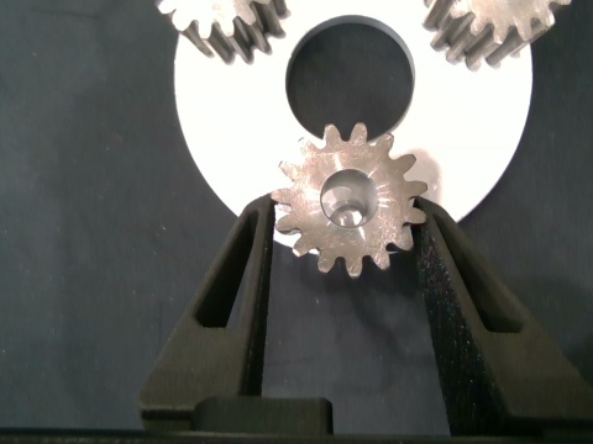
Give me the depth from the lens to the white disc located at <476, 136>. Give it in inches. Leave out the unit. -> 6.0
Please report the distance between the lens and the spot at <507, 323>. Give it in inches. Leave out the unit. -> 3.1
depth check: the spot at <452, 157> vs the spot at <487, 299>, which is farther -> spot at <452, 157>
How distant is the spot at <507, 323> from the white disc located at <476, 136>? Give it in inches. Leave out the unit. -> 3.7
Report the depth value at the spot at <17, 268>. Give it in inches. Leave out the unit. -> 7.0
